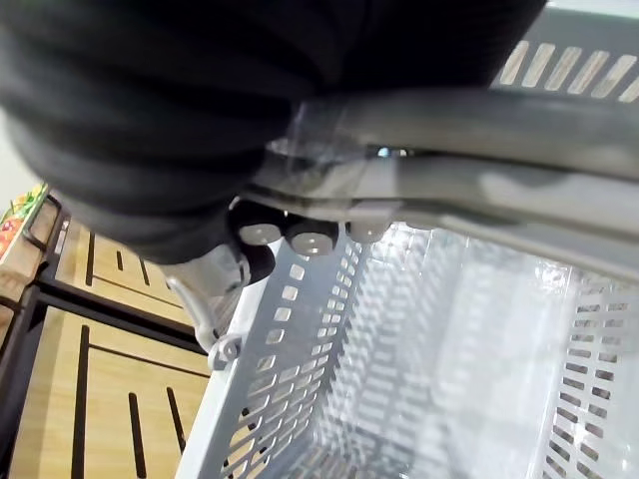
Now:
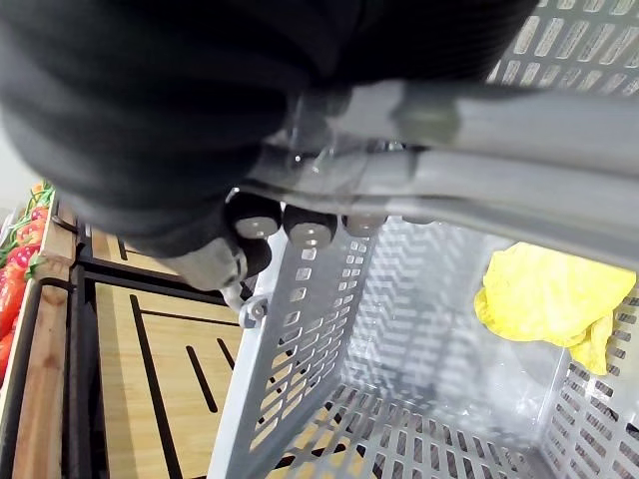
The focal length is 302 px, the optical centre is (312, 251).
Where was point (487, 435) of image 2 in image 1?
out of view
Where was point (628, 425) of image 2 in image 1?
out of view
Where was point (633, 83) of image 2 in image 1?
out of view
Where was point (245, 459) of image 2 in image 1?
out of view
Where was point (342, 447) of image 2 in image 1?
out of view
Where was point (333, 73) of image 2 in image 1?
on the gripper
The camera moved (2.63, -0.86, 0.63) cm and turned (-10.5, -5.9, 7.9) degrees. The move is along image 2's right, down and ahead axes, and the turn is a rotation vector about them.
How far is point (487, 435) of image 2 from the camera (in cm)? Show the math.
Match in image 1: out of view, so can't triangulate
Estimated depth ≈ 27.6 cm
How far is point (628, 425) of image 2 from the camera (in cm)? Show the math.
Match in image 1: out of view, so can't triangulate
Estimated depth ≈ 18.4 cm
